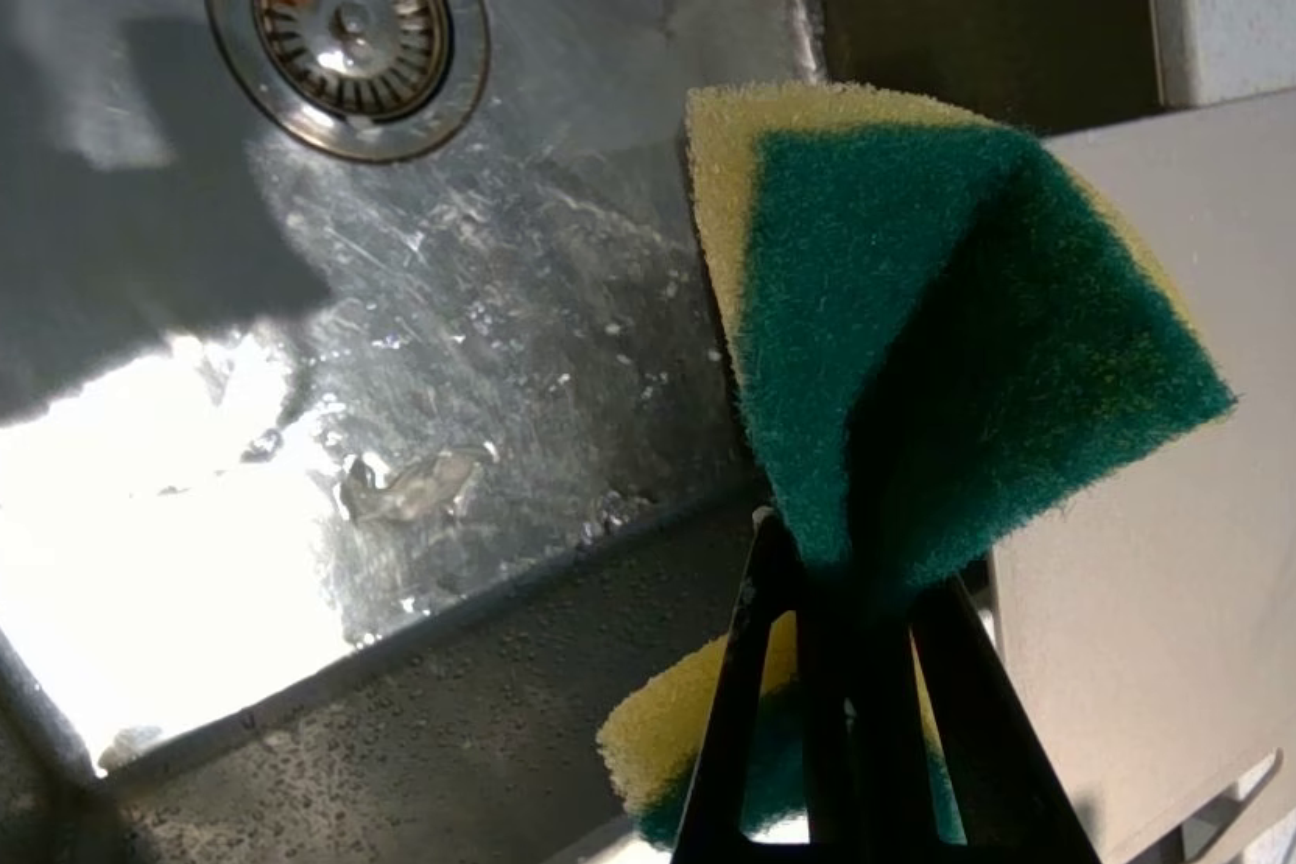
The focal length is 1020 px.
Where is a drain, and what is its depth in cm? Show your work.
Location: (360, 72)
Opposite edges: (240, 80), (483, 80)
Span in the image = 483 - 240 = 243 px
True span ≈ 10.3 cm
Distance = focal length * true span / span in the image = 1020 * 10.3 / 243 = 43.2 cm
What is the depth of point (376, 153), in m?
0.451
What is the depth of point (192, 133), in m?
0.414
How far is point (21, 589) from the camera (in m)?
0.404
